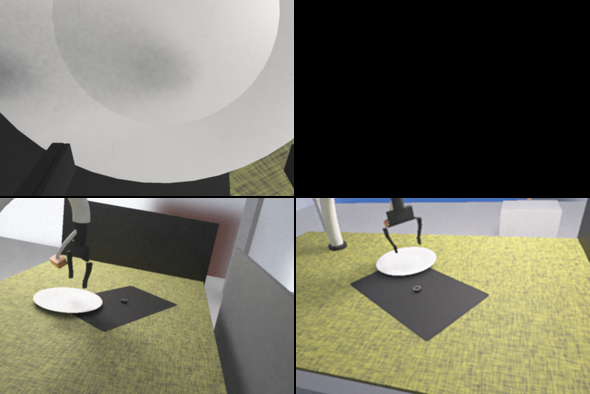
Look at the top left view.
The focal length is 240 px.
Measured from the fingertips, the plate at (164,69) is 3.0 in away.
